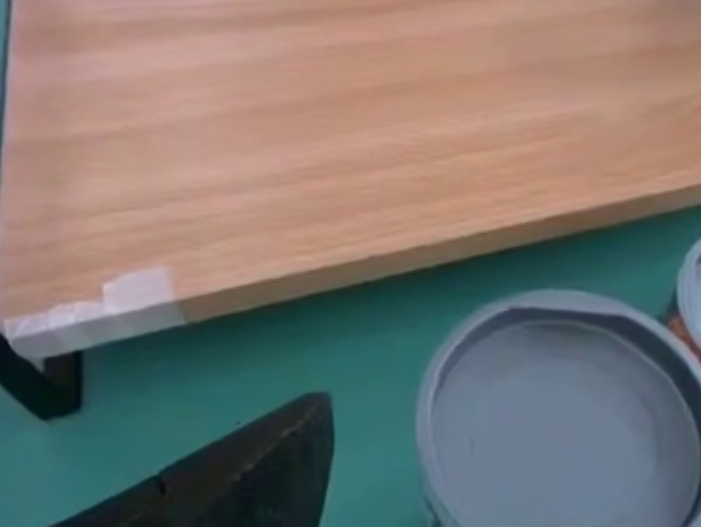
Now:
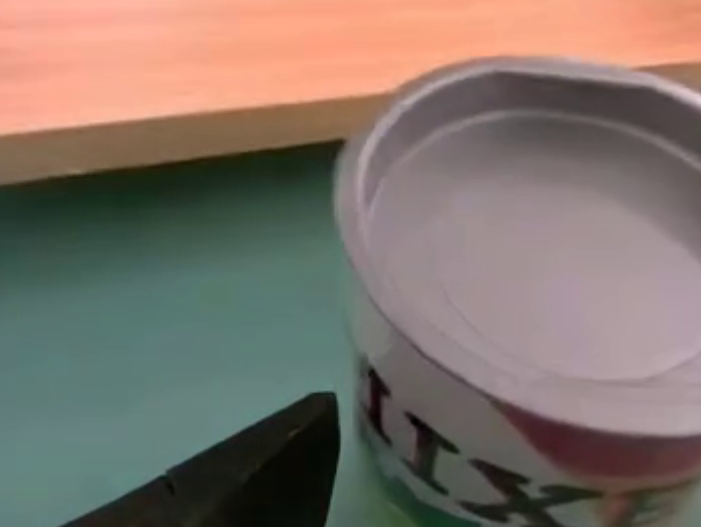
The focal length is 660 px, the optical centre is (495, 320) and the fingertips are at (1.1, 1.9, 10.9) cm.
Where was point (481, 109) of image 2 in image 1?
[511, 322]
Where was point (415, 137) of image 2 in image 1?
[467, 347]
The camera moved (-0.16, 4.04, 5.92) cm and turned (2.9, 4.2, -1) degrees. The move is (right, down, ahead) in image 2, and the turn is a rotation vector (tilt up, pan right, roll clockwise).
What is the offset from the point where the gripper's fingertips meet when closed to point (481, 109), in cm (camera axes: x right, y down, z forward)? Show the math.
Same point in image 1: (511, 322)
Lens distortion: small
Corrected for the turn = (511, 322) rotated by (-2.9, -4.2, 1) degrees = (462, 355)
Shift in y = 355 - 109 = 246 px
Pixels from centre = 355 - 320 = 35 px
Depth = (focal length * move down - pixels from centre * move ahead) / shift = (660 * 4.04 - 35 * 5.92) / 246 = (2666.4 - 207.2) / 246 = 2459.2 / 246 = 10.0 cm
Right of the camera = (x - centre x) * depth / focal length = (481 - 495) * 10.0 / 660 = -0.2 cm
Down from the camera = (y - centre y) * depth / focal length = (109 - 320) * 10.0 / 660 = -3.2 cm
Offset = (right, down, depth) - fingertips = (-0.2, -3.2, 10.0) - (1.1, 1.9, 10.9) = (-1.3, -5.1, -0.9) cm
If I closed now, would that point be between the fingertips? no
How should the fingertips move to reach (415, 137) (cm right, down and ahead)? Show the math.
Same point in image 1: (467, 347)
Lens distortion: small
Corrected for the turn = (467, 347) rotated by (-2.9, -4.2, 1) degrees = (417, 380)
Shift in y = 380 - 137 = 243 px
Pixels from centre = 380 - 320 = 60 px
Depth = (focal length * move down - pixels from centre * move ahead) / shift = (660 * 4.04 - 60 * 5.92) / 243 = (2666.4 - 355.2) / 243 = 2311.2 / 243 = 9.5 cm
Right of the camera = (x - centre x) * depth / focal length = (415 - 495) * 9.5 / 660 = -1.2 cm
Down from the camera = (y - centre y) * depth / focal length = (137 - 320) * 9.5 / 660 = -2.6 cm
Offset = (right, down, depth) - fingertips = (-1.2, -2.6, 9.5) - (1.1, 1.9, 10.9) = (-2.3, -4.5, -1.4) cm
If I closed now, would that point be between the fingertips? no
